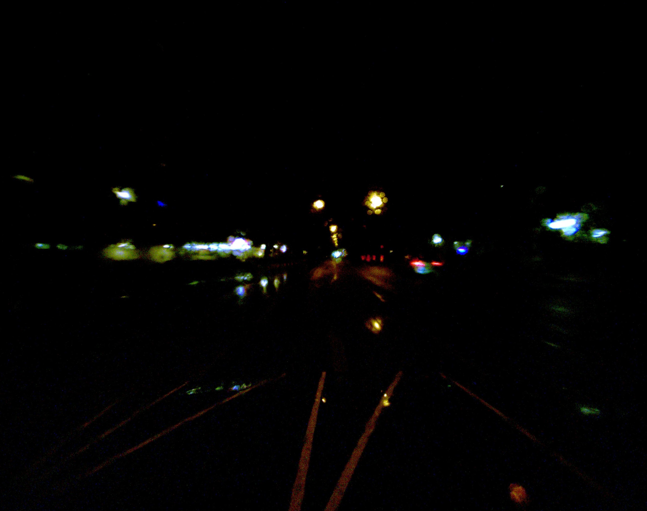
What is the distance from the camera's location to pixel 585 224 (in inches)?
1282

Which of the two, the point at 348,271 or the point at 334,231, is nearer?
the point at 348,271

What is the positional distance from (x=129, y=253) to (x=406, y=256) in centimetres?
4632

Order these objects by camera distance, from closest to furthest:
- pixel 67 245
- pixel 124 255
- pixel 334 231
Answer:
pixel 67 245, pixel 124 255, pixel 334 231

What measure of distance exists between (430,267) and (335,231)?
5004 cm

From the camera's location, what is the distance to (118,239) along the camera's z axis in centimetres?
2707

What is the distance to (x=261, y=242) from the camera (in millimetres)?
36670

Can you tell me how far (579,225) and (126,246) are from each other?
202 feet

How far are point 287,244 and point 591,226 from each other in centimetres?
4518

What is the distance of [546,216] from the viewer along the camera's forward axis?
34230 mm

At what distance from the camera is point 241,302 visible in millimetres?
7904

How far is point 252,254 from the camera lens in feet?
123

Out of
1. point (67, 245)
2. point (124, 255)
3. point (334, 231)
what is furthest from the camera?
point (334, 231)

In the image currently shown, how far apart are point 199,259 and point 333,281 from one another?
1101 inches

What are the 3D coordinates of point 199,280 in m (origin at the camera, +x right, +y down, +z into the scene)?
(-9.40, 1.67, 16.99)

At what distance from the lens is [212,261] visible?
2993 centimetres

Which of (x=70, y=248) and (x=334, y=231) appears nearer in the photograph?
(x=70, y=248)

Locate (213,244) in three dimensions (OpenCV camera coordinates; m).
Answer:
(-16.49, -1.99, 33.50)

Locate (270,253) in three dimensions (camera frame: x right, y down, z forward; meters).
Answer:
(-7.90, -0.63, 33.13)

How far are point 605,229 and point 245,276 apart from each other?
157ft

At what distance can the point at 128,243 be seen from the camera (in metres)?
26.4

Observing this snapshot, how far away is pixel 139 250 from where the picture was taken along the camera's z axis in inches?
1149
